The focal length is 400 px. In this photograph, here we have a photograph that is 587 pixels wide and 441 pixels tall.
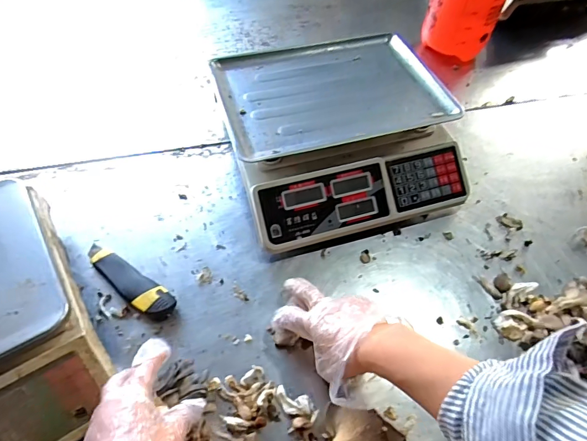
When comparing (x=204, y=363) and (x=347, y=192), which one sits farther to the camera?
(x=347, y=192)

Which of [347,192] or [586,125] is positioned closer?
[347,192]

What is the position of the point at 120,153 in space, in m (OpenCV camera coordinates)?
(-0.318, -0.123, 0.724)

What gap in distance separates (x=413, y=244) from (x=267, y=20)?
0.656 meters

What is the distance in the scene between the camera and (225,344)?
489 millimetres

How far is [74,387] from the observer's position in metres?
0.409

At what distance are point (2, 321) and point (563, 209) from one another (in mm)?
756

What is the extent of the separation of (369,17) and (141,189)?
689 millimetres

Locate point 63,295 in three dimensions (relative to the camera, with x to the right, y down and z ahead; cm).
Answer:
(-23.6, 7.7, 40.5)

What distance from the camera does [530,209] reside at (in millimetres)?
630

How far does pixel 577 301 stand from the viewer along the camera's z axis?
50.8 cm

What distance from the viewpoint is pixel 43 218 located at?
47.8 cm

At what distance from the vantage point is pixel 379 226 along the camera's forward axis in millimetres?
579

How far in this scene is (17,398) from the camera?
0.389 m

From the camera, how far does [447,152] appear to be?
59.9cm

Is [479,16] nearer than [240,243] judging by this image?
No

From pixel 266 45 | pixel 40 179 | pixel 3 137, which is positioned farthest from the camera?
pixel 266 45

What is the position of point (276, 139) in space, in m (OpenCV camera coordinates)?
(-0.024, -0.113, 0.551)

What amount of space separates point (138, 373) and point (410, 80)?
1.818 feet

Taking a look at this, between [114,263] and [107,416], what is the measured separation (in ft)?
0.833

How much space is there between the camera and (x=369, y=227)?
22.52 inches

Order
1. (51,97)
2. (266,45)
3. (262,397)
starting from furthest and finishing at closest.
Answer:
(266,45) → (51,97) → (262,397)

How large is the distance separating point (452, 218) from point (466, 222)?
2.0cm
